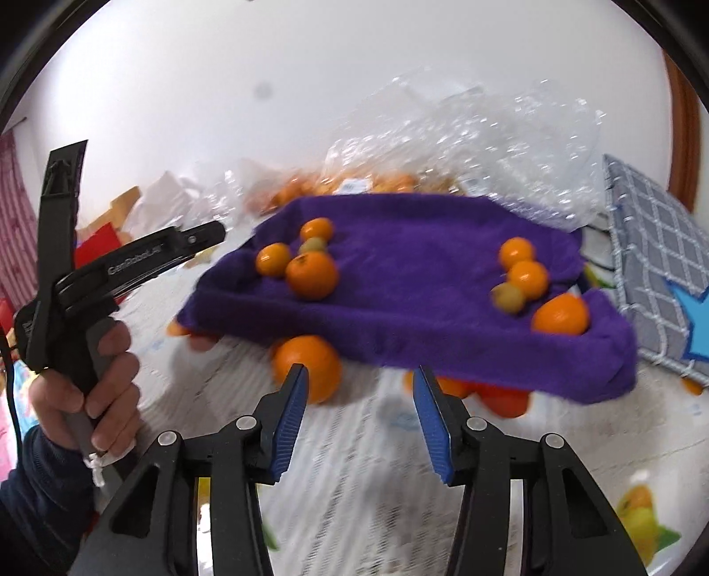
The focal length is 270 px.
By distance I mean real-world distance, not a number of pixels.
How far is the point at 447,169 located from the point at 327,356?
30.4 cm

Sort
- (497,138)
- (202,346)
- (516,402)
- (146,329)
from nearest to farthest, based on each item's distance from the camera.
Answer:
(516,402) < (202,346) < (146,329) < (497,138)

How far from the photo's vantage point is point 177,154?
54.7 centimetres

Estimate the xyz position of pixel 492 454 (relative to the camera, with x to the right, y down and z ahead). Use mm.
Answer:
(37, 43, 61)

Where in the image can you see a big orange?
[310,363]

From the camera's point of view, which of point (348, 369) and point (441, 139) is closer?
point (348, 369)

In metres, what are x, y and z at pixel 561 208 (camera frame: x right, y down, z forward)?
(0.216, -0.100, 0.221)

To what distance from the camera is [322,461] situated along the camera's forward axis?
13.1 centimetres

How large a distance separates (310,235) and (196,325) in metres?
0.15

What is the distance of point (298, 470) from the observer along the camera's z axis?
5.03 inches

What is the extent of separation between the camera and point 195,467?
6.0 centimetres

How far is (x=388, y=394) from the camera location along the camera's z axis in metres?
0.16

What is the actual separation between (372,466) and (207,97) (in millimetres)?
733

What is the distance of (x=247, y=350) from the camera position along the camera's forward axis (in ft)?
0.67

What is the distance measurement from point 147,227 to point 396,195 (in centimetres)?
57.8

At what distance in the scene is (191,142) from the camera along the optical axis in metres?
0.52

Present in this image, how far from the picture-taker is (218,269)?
0.795 ft

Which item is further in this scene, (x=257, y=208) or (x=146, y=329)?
(x=257, y=208)
